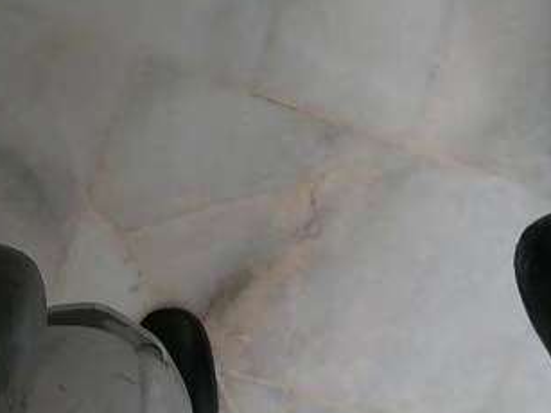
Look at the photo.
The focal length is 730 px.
The photo places the surface at [467, 20] at a depth of 0.659 metres.
The distance between the lens and the pale marble floor located at [390, 54] is 0.652 metres.
In camera coordinates, the surface at [171, 83] has a depth of 0.640 metres.
The distance from the camera to the surface at [485, 383] is 0.628 metres.
The estimated depth of the surface at [508, 142] from the camera is 0.649 metres.
The depth of the surface at [142, 144] is 0.633 metres.
